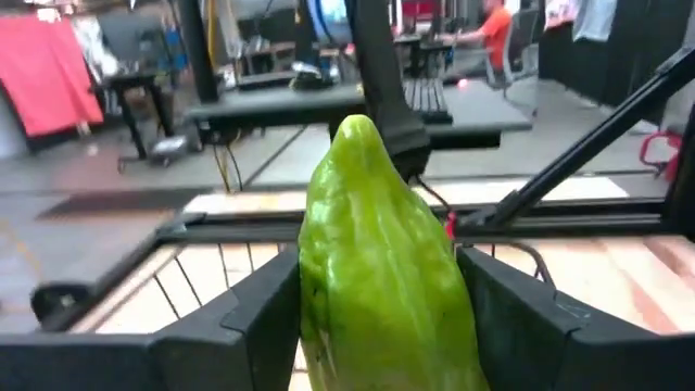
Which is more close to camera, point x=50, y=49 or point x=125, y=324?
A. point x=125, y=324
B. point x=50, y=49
A.
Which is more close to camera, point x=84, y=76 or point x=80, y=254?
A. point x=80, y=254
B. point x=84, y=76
A.
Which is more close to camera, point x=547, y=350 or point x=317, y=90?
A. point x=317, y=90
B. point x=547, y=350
B.
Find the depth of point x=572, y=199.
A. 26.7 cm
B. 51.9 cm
B.
